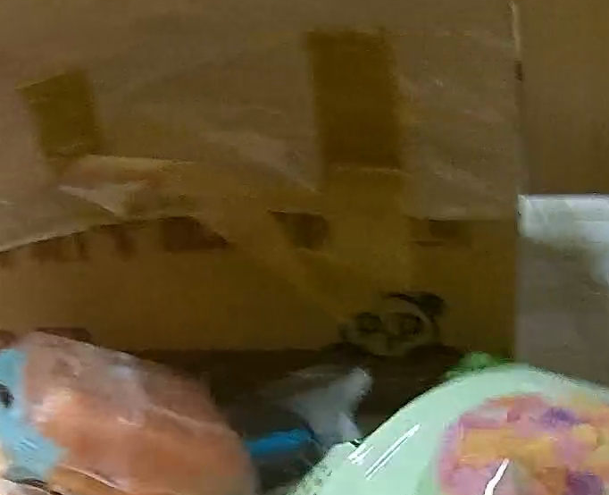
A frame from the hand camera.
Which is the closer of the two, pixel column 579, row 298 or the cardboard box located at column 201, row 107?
The cardboard box located at column 201, row 107.

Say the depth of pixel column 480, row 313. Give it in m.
0.273 metres.

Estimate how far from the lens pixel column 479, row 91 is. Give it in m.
0.232 metres.

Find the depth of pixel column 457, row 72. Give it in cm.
23.0 centimetres.

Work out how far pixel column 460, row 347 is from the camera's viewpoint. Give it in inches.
11.1 inches.

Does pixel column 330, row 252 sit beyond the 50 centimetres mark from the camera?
No.

